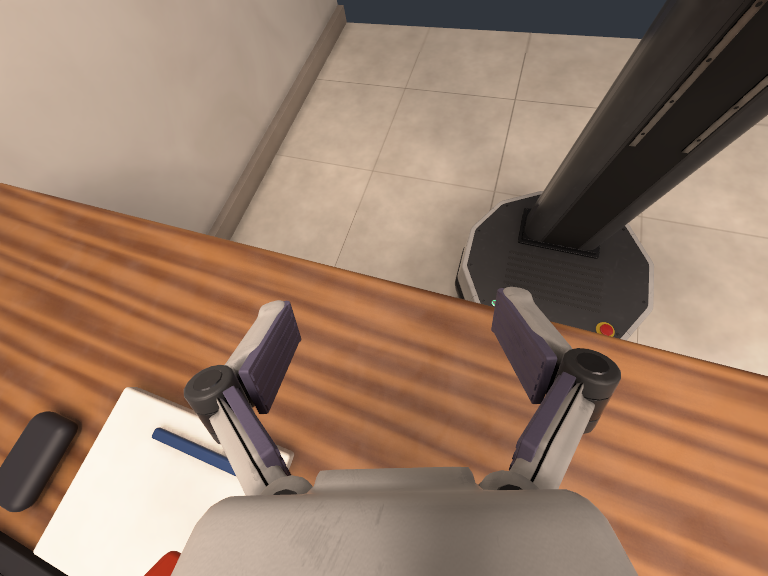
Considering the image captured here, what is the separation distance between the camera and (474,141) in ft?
4.560

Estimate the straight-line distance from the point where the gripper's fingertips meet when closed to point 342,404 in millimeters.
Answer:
240

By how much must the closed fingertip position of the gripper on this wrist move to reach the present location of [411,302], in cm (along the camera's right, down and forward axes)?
(3.2, 0.6, 23.0)

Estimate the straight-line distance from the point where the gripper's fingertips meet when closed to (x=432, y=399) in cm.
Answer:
22.7

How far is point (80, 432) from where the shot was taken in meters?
0.356

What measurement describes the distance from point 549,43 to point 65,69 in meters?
2.125

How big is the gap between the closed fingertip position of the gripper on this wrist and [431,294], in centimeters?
23.9

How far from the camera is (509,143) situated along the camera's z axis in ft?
4.467

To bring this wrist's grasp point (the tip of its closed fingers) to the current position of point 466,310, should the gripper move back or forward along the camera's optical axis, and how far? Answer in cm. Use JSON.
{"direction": "forward", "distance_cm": 21.8}

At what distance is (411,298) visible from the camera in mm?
367

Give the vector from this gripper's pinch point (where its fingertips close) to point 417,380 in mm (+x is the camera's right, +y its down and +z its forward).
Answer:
(36, 98, 196)

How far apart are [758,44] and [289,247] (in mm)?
1331

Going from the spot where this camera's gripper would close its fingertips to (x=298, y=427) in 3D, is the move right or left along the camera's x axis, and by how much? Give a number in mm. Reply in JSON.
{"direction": "left", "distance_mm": 106}

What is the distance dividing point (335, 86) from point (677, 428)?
2.002 meters

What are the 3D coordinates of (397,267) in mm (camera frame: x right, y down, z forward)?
(59, -89, 1204)

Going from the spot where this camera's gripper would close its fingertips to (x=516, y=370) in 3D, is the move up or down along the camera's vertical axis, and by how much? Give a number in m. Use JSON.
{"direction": "down", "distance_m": 0.020}

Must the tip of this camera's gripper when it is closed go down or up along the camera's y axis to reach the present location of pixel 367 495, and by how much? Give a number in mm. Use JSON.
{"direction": "down", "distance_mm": 25}

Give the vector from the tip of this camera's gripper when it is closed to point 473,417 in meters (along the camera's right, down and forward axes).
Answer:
(0.097, 0.133, 0.176)

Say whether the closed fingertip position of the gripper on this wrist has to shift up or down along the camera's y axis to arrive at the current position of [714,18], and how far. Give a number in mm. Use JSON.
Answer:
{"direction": "up", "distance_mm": 355}

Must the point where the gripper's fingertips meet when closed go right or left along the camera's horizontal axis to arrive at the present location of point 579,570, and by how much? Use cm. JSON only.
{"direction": "right", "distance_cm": 2.3}
